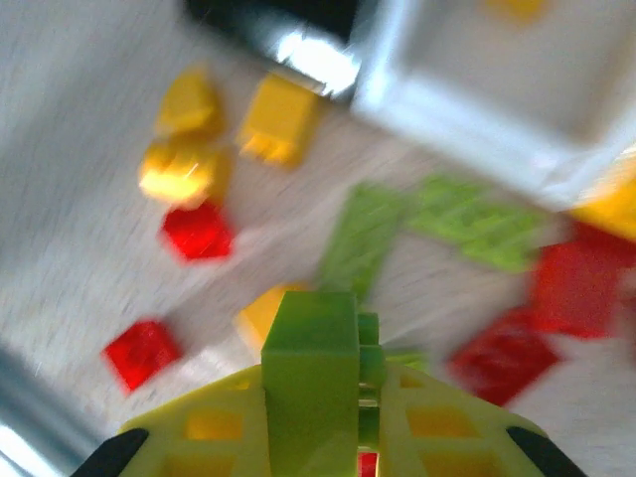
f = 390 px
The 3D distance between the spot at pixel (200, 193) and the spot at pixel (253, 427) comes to 18 centimetres.
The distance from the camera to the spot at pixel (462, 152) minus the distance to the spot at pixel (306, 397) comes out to 12 centimetres.
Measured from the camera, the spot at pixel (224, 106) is 25 centimetres away.
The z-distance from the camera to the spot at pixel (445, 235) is 20 centimetres.
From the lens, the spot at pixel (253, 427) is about 6 centimetres away.
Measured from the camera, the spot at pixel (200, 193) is 23 centimetres away.
